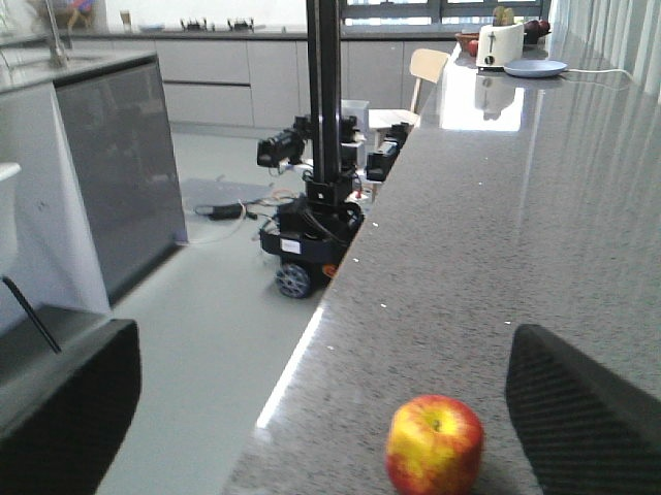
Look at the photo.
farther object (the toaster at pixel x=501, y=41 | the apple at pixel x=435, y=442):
The toaster.
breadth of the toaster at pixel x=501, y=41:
177mm.
